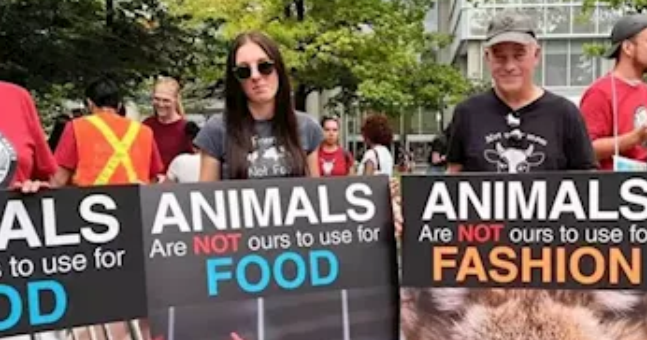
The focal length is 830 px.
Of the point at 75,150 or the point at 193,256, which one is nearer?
the point at 193,256

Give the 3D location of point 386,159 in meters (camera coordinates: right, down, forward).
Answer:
(0.75, -0.12, 9.93)

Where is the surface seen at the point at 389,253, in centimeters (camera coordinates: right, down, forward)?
(24, 31, 304)

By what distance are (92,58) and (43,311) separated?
434 inches

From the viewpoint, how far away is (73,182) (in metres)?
4.61

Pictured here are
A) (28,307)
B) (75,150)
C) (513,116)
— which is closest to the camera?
(28,307)

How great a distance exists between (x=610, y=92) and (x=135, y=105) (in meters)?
15.5

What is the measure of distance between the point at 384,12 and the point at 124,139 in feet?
39.8

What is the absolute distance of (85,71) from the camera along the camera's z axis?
1308 cm

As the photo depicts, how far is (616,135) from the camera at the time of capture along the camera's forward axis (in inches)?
148

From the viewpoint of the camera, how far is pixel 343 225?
2988 mm

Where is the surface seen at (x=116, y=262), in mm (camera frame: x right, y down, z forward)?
(-661, 300, 2736)

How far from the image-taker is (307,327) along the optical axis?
2.95m

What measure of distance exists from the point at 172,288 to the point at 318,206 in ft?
1.88

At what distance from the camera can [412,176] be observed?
2.92m

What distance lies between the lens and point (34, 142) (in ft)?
10.1

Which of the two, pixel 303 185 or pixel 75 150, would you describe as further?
pixel 75 150

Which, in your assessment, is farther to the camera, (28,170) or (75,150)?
(75,150)

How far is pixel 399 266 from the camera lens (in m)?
3.01

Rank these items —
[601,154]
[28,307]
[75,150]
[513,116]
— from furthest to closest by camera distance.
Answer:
[75,150] → [601,154] → [513,116] → [28,307]

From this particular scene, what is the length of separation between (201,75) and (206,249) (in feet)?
43.2

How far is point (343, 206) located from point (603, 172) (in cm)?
91

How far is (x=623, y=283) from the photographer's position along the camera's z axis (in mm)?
2757
